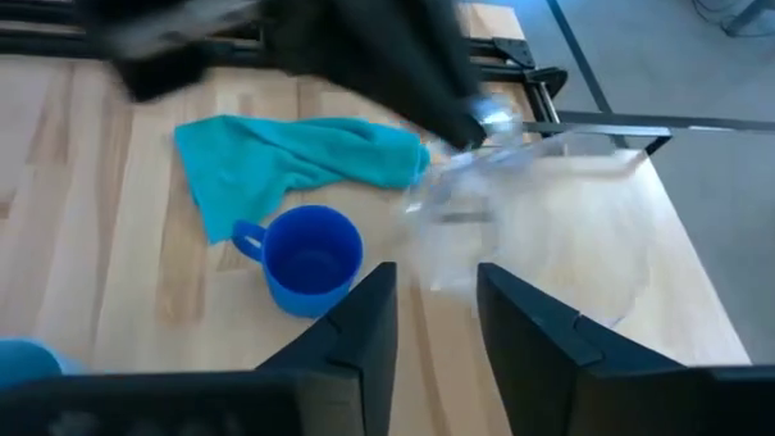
(1) From the camera's view, if a tape measure were pulled out from the gripper to reach the blue cup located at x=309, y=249, which way would it extend, left or right?
Solution: Left
(2) Turn this picture through a half turn: is the teal cloth located at x=251, y=158 then on the right or left of it?
Solution: Right
